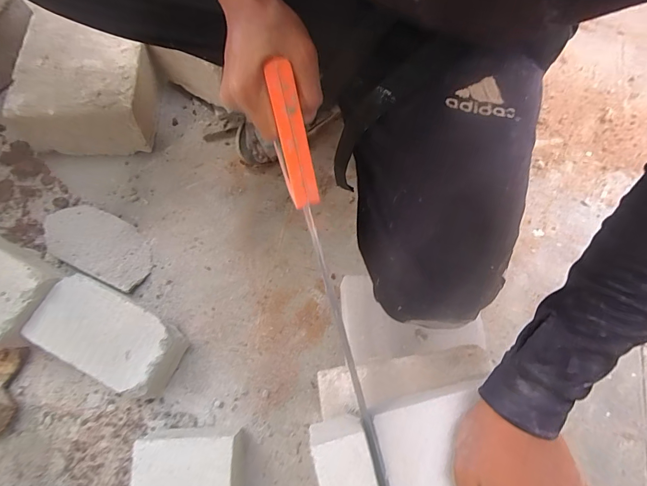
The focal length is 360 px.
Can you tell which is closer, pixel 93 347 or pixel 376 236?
pixel 376 236

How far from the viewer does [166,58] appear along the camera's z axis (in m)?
0.62

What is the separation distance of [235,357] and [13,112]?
528mm

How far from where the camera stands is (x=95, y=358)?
1.562 feet

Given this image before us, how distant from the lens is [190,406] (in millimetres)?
533

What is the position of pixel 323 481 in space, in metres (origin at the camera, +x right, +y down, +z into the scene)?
(-0.001, 0.187, 0.279)

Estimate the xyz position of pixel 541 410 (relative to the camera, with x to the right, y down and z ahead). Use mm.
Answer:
(165, 126, 269)

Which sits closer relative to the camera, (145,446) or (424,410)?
(424,410)

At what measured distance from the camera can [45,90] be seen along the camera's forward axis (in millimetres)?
574

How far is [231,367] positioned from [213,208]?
0.904 feet

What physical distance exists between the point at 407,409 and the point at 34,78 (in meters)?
0.73

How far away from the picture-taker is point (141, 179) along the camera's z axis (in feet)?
2.13

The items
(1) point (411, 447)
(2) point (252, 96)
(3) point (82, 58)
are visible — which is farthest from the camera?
(3) point (82, 58)

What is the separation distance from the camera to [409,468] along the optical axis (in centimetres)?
29.9

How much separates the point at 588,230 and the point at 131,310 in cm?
78.4

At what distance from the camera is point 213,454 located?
17.73 inches

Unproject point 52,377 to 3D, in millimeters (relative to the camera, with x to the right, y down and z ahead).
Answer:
(-414, 205, 540)

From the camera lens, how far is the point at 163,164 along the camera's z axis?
2.183 ft

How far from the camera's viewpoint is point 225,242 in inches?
24.26

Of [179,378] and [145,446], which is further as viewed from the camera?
[179,378]

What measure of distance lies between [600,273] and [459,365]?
187 millimetres

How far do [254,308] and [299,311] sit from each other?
0.07 m

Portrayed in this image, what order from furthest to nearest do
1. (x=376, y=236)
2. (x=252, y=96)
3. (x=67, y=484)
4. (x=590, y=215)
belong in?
(x=590, y=215)
(x=67, y=484)
(x=376, y=236)
(x=252, y=96)
